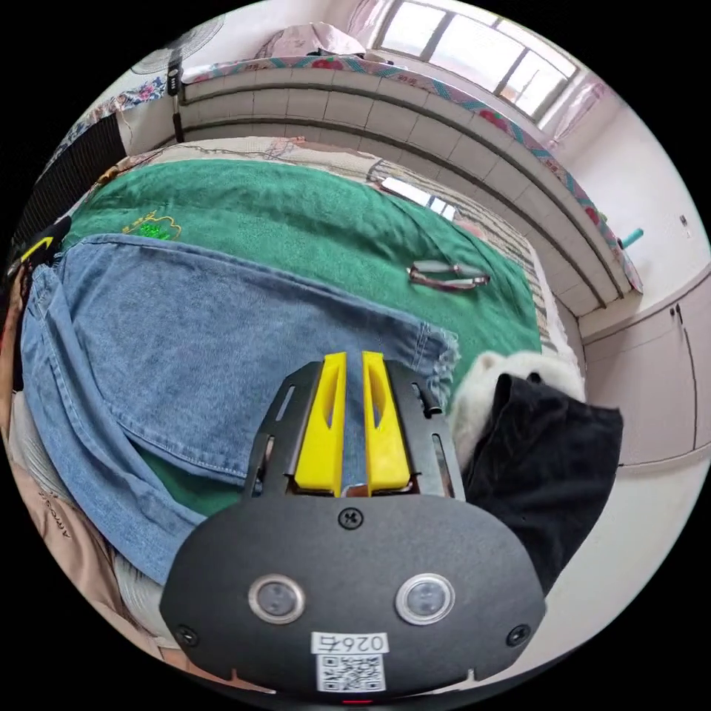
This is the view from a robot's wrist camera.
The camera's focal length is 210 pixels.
The green blanket-covered bed at <295, 215> has a depth from the camera of 0.288 m.
Out of the faded blue denim jeans at <185, 334> and the spot at <516, 345>, closest to the camera is the faded blue denim jeans at <185, 334>.
The spot at <224, 431> and the faded blue denim jeans at <185, 334> are 0.125 m apart.
The distance between the lens and the spot at <295, 247> is 0.276 m.
In this image, the depth of the spot at <217, 446> is roughly 0.176 m.
